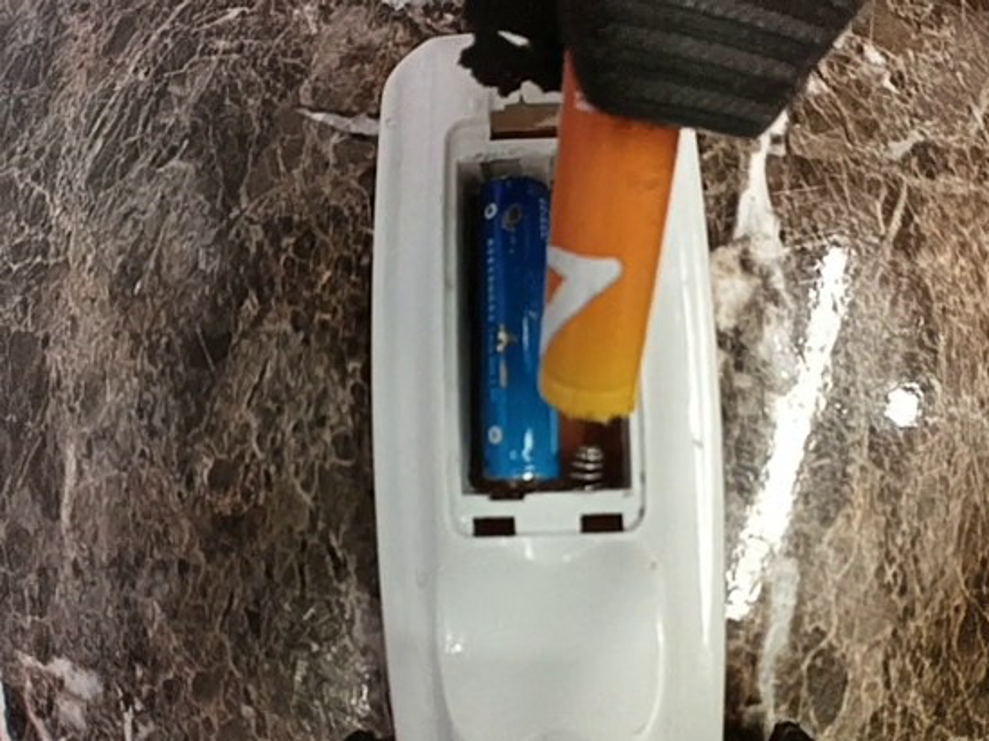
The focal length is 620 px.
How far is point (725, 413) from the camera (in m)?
0.098
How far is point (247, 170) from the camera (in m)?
0.099
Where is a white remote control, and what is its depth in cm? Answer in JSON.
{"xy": [550, 686], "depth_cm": 7.6}
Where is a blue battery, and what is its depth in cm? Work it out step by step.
Position in the image: (514, 334)
Edge pixels: (516, 175), (520, 485)
Span in the image = √((520 - 516)² + (485 - 175)²) = 310 px
Actual span ≈ 4.2 cm
Depth = focal length · actual span / span in the image = 620 · 4.2 / 310 = 8.4 cm
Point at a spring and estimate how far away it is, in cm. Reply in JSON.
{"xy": [591, 460], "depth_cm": 7.9}
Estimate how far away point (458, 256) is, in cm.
8.0
